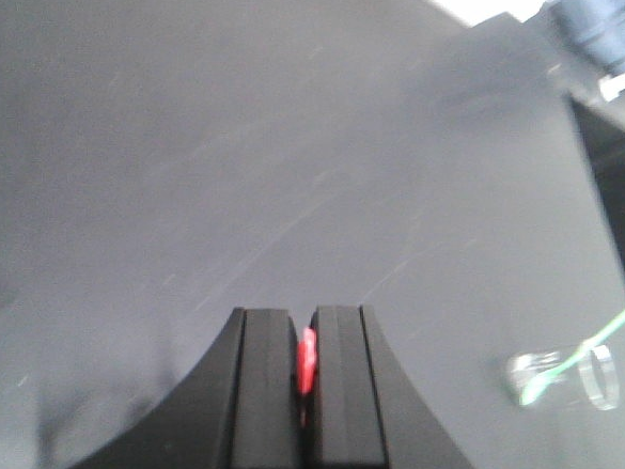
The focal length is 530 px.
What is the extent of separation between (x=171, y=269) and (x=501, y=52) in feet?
1.752

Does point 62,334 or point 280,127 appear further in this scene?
point 280,127

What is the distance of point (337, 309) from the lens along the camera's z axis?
11.1 centimetres

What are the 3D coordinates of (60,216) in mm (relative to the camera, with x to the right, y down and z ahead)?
(-106, -8, 220)

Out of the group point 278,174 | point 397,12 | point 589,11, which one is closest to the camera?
point 278,174

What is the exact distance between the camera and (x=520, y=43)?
2.246 feet

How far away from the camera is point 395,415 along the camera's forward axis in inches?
3.19

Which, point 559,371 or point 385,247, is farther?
point 559,371

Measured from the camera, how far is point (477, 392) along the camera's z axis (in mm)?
383

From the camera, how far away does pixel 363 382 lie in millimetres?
88

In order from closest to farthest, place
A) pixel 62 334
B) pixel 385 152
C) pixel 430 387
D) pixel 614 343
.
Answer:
pixel 62 334
pixel 430 387
pixel 385 152
pixel 614 343

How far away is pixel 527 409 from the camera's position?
1.374ft

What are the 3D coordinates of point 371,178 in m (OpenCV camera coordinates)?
(0.042, -0.040, 0.377)

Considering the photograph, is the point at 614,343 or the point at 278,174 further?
the point at 614,343

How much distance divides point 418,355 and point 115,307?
205mm

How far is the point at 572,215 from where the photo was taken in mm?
611

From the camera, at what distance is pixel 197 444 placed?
70 millimetres

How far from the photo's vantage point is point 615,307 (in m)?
0.609

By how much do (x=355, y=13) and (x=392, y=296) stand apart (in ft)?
0.786

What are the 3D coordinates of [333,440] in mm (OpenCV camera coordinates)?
(3, 29, 76)

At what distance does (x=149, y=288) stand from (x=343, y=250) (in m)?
0.135

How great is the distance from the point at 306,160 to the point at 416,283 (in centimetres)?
11.9

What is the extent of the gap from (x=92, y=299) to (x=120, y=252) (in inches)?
0.95
